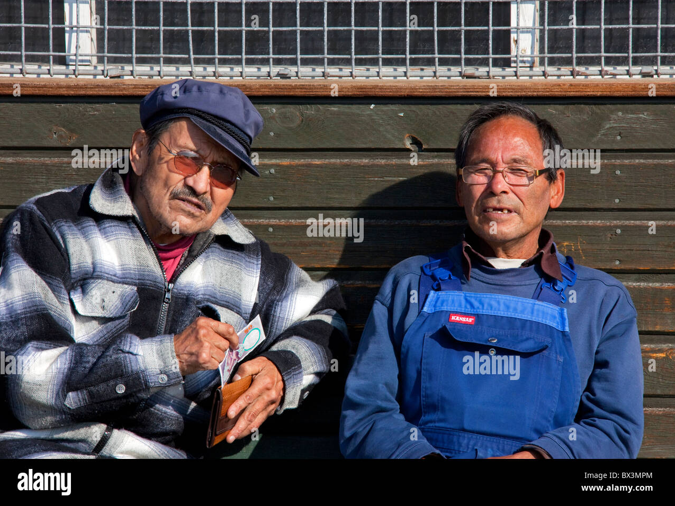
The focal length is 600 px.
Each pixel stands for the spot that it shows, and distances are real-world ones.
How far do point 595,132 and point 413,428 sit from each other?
1.73 m

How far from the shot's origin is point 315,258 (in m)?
2.95

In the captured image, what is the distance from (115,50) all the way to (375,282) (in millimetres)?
1809

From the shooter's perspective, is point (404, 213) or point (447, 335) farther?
point (404, 213)

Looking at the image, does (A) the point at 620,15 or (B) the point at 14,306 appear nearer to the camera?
(B) the point at 14,306

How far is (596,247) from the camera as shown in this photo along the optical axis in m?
2.88

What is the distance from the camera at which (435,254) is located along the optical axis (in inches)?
101

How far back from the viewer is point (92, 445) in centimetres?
213

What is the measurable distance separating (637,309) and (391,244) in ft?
3.95

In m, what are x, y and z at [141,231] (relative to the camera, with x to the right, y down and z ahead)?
(-0.77, -0.09, 2.36)

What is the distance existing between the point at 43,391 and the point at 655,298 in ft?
8.63

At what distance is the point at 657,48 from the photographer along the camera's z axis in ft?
9.78

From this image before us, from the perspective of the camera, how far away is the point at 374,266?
116 inches

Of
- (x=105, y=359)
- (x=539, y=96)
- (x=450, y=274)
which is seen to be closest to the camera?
(x=105, y=359)

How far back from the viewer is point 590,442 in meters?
2.04

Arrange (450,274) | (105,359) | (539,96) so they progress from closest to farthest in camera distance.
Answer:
(105,359) < (450,274) < (539,96)

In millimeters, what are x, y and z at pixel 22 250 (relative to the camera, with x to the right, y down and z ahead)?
(-1121, -9, 2130)

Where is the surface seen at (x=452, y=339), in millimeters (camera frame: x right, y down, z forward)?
(433, 326, 2261)

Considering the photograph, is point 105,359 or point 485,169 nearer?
point 105,359

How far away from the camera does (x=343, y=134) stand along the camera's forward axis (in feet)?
9.64

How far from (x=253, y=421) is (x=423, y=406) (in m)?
0.64

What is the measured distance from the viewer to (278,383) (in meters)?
2.31
